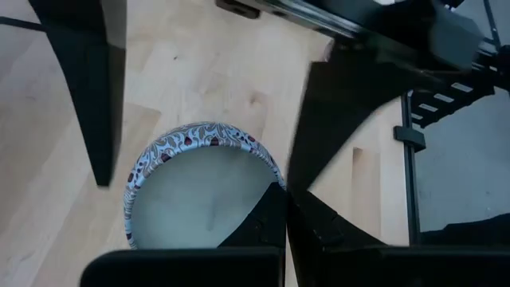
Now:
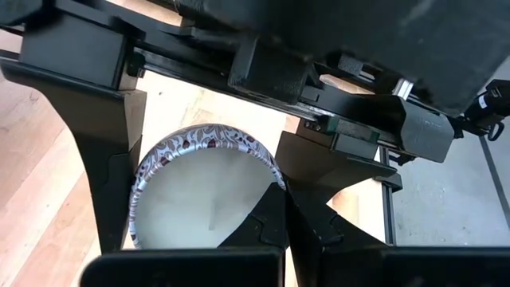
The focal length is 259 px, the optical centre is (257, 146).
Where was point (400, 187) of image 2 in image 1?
[423, 147]
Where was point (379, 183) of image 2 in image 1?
[401, 143]
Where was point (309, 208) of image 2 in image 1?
on the gripper
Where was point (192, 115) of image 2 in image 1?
[207, 81]
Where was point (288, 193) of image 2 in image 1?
on the gripper
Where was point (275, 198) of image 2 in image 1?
on the gripper
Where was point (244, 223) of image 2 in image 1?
on the gripper
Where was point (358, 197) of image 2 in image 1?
[379, 157]
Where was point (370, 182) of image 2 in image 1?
[393, 141]
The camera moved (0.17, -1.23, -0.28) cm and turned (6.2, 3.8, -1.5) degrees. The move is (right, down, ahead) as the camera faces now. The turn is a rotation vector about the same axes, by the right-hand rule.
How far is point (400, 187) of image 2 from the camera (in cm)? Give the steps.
Same point in image 1: (423, 147)
Lens distortion: small
Corrected for the turn = (423, 147) rotated by (-6.2, -3.8, 1.5) degrees = (400, 179)
Shift in y = 179 - 187 = -8 px, too small to triangulate
Depth by eye: about 43.3 cm
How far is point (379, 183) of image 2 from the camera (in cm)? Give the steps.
Same point in image 1: (401, 143)
Lens distortion: small
Corrected for the turn = (401, 143) rotated by (-6.2, -3.8, 1.5) degrees = (380, 174)
Shift in y = 174 - 183 = -9 px, too small to triangulate
Depth by eye: about 42.9 cm
